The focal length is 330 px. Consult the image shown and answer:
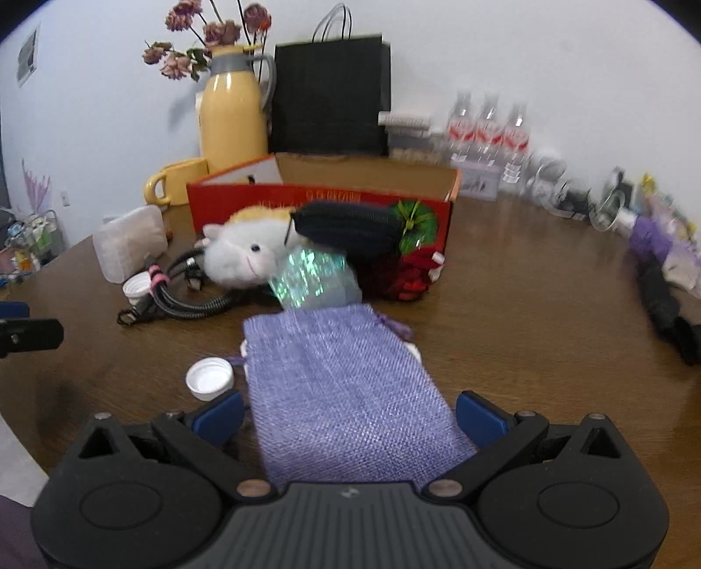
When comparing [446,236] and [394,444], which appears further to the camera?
[446,236]

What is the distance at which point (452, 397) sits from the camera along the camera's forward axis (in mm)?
186

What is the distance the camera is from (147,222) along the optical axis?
0.309m

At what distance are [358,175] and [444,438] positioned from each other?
469mm

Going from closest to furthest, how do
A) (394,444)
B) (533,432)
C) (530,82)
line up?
(533,432), (394,444), (530,82)

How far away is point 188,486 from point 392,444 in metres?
0.109

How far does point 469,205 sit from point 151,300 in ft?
1.657

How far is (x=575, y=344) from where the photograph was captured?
8.79 inches

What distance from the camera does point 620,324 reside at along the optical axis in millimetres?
244

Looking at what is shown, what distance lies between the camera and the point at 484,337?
0.232 metres

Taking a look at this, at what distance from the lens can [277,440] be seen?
143 mm

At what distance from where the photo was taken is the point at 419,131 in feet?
1.772

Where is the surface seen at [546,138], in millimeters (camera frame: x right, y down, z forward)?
(451, -409, 570)

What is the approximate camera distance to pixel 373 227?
19.5cm

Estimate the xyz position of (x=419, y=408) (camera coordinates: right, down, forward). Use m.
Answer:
(0.036, 0.048, 0.162)

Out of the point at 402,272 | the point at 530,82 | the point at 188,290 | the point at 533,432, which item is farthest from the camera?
the point at 530,82

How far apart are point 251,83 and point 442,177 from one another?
1.360 feet

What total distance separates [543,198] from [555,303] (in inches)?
18.71

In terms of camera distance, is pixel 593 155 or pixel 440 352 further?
pixel 593 155

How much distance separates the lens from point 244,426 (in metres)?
0.164

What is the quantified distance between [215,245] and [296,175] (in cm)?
38.0

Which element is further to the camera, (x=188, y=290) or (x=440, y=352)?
(x=188, y=290)

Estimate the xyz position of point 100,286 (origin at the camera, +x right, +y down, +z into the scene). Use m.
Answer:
(-0.292, -0.034, 0.295)
